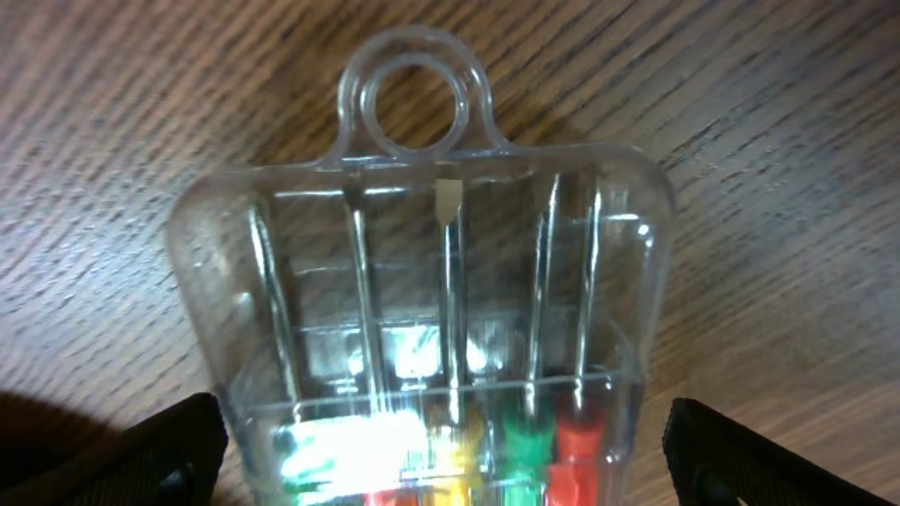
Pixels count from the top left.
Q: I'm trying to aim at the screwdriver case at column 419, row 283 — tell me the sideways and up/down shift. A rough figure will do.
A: 0 in left, then 1 in up
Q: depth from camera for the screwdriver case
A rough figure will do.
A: approximately 3 in
